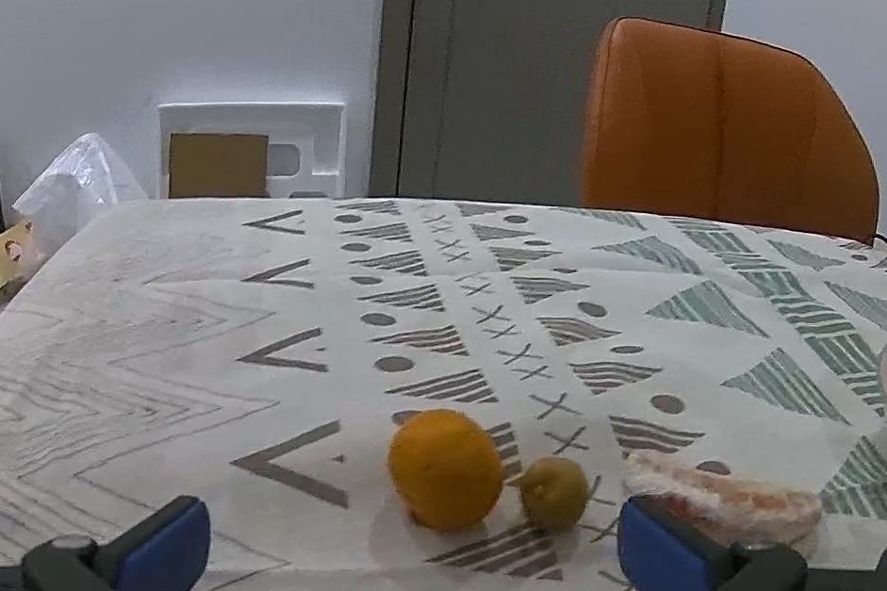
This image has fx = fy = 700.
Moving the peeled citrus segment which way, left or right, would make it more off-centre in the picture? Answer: Right
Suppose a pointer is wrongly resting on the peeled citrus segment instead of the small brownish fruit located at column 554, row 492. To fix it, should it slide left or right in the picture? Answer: Left
